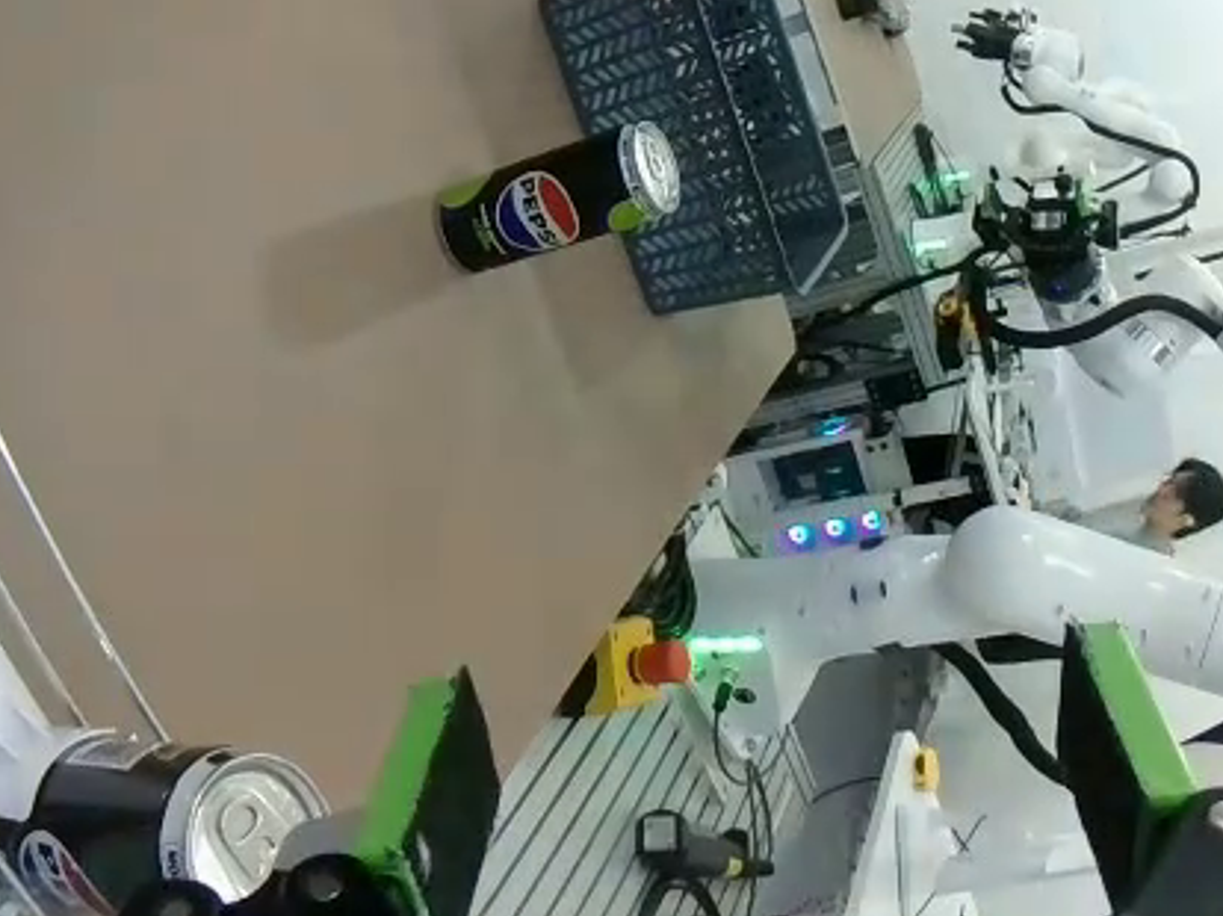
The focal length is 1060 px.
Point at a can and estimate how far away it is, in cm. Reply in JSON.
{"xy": [612, 181], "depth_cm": 58.0}
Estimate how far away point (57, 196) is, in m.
0.367
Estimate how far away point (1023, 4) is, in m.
4.273
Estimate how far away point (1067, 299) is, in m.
1.128
